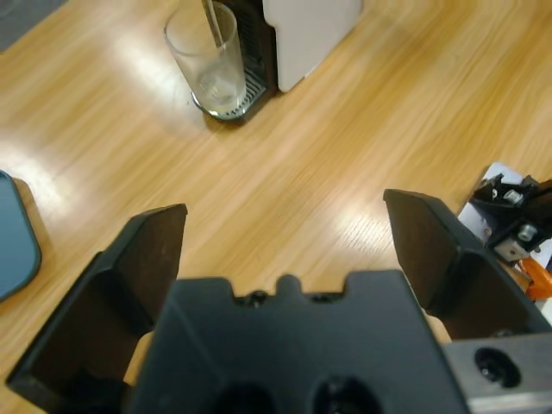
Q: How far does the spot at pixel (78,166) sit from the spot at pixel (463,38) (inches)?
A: 23
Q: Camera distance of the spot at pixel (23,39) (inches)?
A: 15
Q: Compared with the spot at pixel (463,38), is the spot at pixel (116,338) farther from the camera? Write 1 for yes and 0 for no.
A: 0
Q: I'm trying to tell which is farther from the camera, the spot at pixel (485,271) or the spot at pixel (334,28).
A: spot at pixel (334,28)
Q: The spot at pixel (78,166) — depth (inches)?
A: 13
